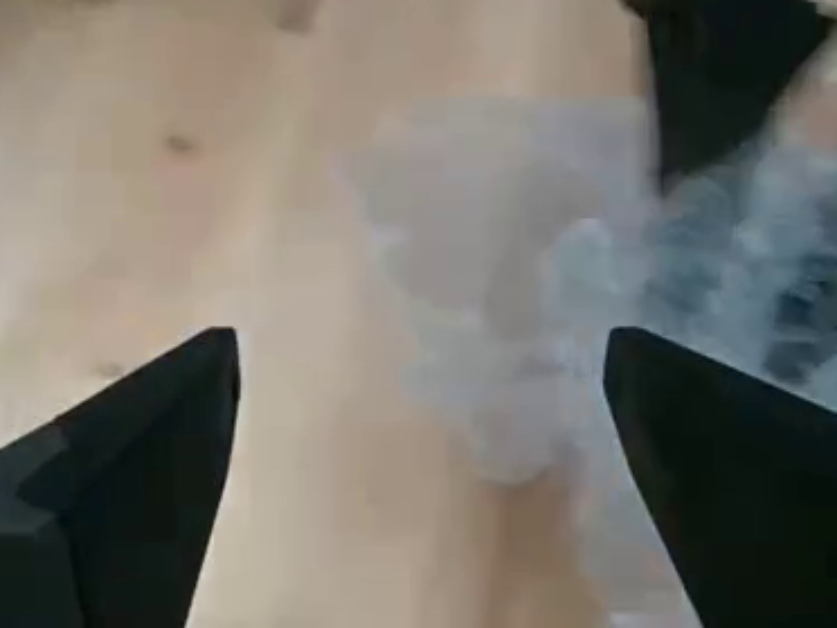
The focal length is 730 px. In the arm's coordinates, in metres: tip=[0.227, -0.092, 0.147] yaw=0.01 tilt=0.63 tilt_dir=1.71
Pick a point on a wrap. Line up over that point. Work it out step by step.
Wrap: at (538, 309)
Going straight down, the gripper lands at: (436, 409)
Gap right in the picture ≈ 0.038 m
Gap up in the picture ≈ 0.036 m
Picture right, in the arm's axes = (cos(yaw), sin(yaw)) = (cos(0.01), sin(0.01)) = (1.000, 0.010)
Picture up, in the arm's axes = (-sin(yaw), cos(yaw)) = (-0.010, 1.000)
Move = gap right × picture right + gap up × picture up = 0.038 × (1.000, 0.010) + 0.036 × (-0.010, 1.000) = (0.038, 0.036) m
New position = tip + move = (0.227, -0.092) + (0.038, 0.036) = (0.265, -0.056) m
Distance to move = √(0.038² + 0.036²) = 0.052 m
Already lined up (within 0.02 m)? 0.052 ≥ 0.02, so no
